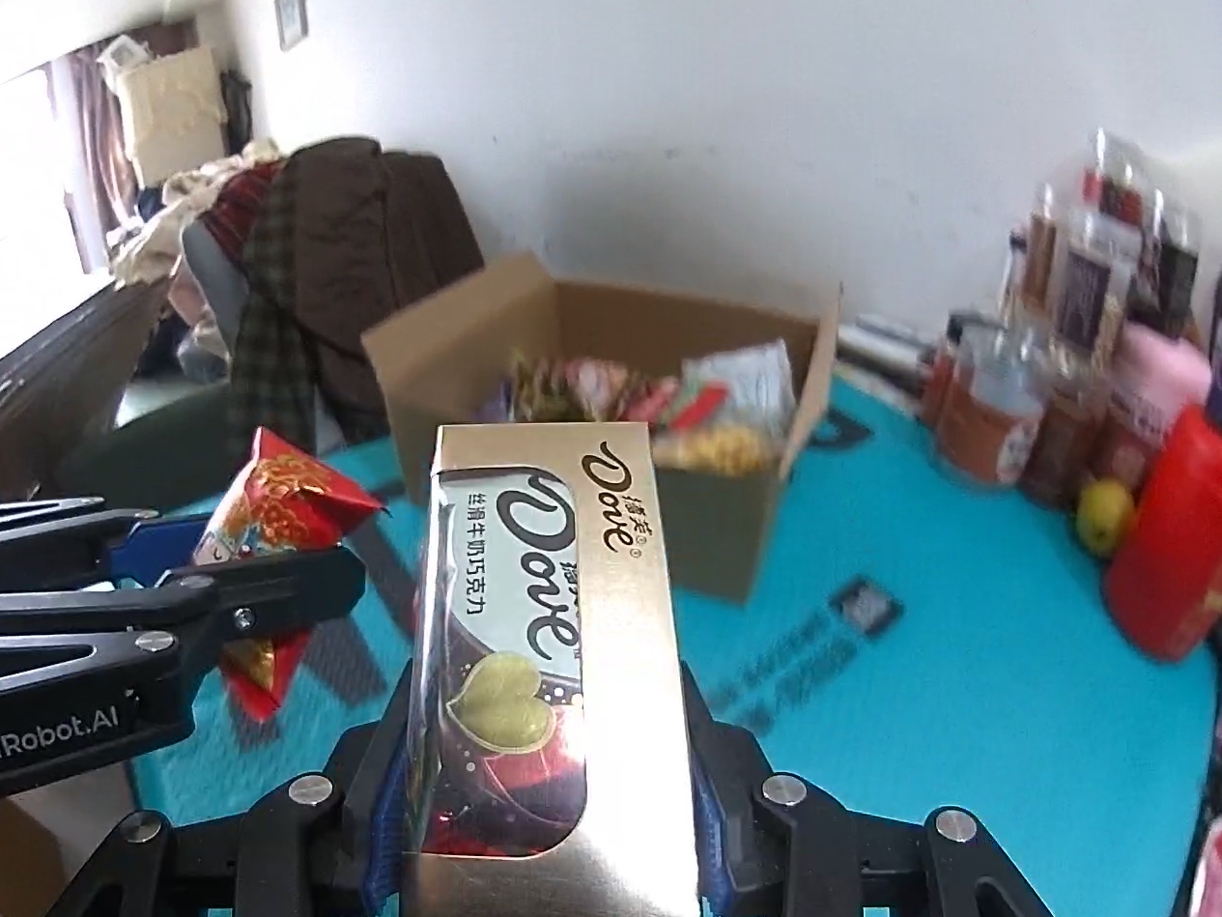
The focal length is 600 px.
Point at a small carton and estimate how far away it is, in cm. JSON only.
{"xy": [547, 792], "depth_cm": 7.8}
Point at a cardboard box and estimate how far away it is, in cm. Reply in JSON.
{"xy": [440, 356], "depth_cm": 38.6}
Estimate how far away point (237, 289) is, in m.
0.728
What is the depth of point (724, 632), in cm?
30.1
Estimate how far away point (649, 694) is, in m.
0.087
